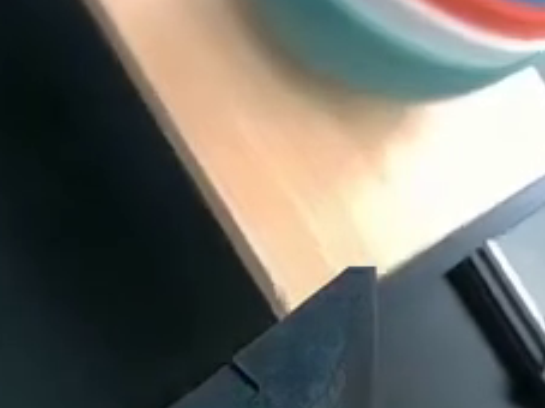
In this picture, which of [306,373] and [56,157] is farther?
[56,157]

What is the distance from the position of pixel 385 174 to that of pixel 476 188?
0.047 metres

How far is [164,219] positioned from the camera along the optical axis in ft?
1.463

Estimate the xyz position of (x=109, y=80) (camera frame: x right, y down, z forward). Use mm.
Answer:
(-90, -71, 469)

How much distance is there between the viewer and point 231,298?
44.1 centimetres

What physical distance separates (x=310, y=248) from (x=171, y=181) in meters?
0.174

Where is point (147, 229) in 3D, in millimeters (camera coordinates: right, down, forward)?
(-64, 13, 441)

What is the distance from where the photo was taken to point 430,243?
0.324 m

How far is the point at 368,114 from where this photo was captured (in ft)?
1.114

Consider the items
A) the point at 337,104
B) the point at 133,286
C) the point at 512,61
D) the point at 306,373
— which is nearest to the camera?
the point at 306,373

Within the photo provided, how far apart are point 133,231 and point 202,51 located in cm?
14.6

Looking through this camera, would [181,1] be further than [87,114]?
No

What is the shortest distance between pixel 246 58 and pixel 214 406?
0.268m

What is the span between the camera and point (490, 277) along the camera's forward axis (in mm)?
496

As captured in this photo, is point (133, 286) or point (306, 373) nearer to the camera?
point (306, 373)

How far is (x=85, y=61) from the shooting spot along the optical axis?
46.8 cm

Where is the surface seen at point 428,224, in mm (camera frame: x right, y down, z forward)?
(67, 9, 328)

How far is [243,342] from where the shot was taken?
433 mm

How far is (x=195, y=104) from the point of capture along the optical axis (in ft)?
1.014

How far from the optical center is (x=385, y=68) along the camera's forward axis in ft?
0.970

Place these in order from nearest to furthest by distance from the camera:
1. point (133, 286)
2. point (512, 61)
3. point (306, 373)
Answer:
point (306, 373) → point (512, 61) → point (133, 286)

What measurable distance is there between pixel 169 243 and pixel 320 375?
37.3cm
